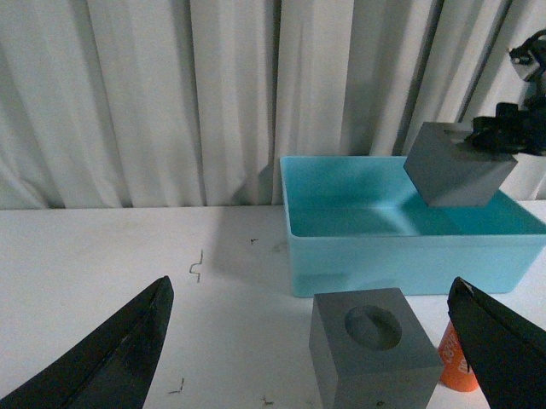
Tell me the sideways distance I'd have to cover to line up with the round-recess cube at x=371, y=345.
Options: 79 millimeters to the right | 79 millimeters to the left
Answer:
79 millimeters to the right
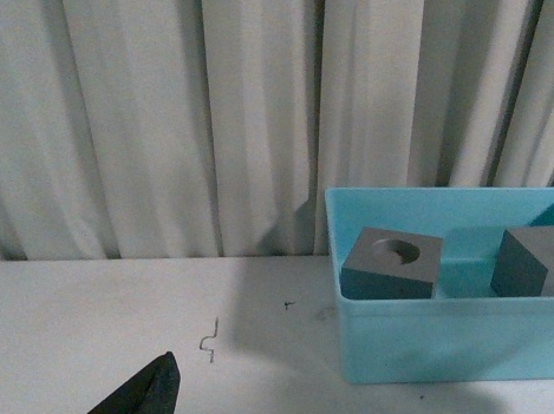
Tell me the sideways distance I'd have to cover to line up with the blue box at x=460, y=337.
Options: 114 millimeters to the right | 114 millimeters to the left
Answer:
114 millimeters to the right
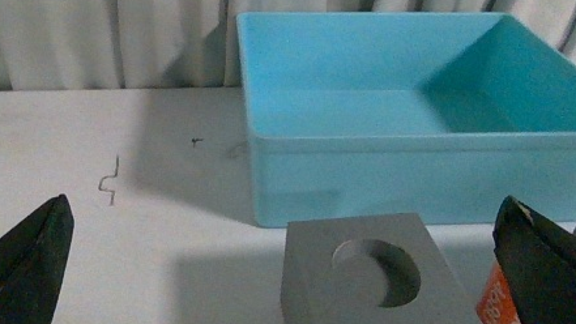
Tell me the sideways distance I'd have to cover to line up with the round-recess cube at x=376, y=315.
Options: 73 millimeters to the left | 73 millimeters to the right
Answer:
73 millimeters to the right
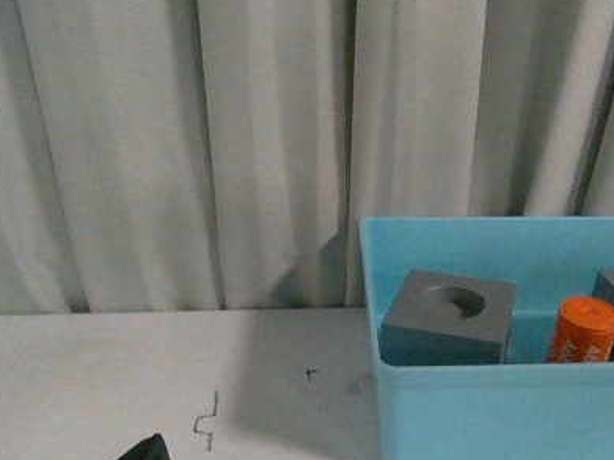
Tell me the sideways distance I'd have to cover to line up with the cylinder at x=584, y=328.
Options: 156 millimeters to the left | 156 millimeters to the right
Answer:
156 millimeters to the right
